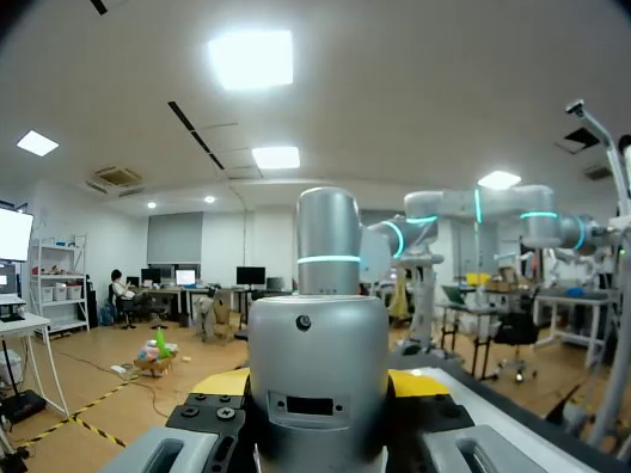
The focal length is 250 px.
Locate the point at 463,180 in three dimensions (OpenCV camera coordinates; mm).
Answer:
(2513, -1021, 3767)

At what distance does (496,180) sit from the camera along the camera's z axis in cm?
346.9

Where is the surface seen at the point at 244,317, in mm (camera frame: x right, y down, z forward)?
(-1312, 1451, 4334)

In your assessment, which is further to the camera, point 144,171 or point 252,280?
point 252,280

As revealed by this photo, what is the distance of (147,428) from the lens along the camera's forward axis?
105.0cm

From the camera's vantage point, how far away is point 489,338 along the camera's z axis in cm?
175.5

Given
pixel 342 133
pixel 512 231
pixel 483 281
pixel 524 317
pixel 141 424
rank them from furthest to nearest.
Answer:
pixel 512 231 > pixel 483 281 > pixel 342 133 > pixel 524 317 > pixel 141 424

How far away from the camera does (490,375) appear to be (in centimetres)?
177.1

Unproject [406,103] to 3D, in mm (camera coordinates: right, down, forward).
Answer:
(855, -1310, 2090)

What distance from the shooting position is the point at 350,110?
2297 mm

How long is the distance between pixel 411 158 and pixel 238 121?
2.280 m

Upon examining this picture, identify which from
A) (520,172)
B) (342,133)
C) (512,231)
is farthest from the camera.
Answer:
(512,231)

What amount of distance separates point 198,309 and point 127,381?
1.769 m

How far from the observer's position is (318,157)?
334.2 centimetres

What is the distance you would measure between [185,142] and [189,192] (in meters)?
1.684

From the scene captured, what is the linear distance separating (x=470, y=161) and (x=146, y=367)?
4.734 m

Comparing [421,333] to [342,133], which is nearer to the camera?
[421,333]

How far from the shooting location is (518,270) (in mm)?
4197

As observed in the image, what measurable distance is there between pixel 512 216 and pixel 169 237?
19.030ft

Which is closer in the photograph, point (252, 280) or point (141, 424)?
point (141, 424)

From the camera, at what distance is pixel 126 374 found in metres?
1.773

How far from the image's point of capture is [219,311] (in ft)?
11.116

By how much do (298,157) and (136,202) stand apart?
345.7cm
